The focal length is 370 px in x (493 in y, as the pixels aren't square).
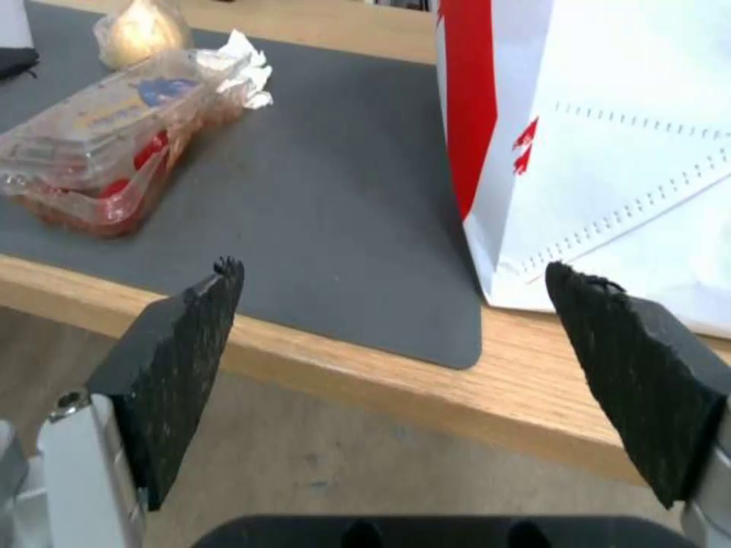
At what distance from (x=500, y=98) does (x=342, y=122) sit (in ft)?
0.731

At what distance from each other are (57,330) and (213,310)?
1.421 meters

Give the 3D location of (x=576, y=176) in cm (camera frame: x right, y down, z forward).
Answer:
(11.1, -3.8, 19.5)

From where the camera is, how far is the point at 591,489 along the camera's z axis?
3.173 feet

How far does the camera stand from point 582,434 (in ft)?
0.647

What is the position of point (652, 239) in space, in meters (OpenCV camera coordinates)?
(0.157, -0.014, 0.203)

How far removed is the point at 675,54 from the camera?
0.532ft

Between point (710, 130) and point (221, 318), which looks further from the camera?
point (710, 130)

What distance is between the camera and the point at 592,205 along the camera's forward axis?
0.201 m

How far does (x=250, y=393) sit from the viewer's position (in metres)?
1.068

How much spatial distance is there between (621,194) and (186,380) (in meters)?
0.213

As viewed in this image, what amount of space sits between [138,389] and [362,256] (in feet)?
0.666

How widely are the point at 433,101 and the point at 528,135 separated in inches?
10.58

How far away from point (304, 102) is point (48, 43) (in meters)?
0.347

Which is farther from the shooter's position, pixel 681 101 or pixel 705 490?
pixel 681 101

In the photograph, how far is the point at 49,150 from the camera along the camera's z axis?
0.268 m

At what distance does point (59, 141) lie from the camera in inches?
10.57

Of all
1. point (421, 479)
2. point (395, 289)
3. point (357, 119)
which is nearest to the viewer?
point (395, 289)

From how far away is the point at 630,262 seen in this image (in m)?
0.211

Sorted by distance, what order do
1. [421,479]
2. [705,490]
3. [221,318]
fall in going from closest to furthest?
[705,490]
[221,318]
[421,479]

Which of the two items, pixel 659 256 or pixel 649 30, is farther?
pixel 659 256

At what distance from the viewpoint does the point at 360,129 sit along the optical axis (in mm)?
389

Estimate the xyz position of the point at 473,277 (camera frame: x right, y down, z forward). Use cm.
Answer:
(7.6, 0.2, 26.5)
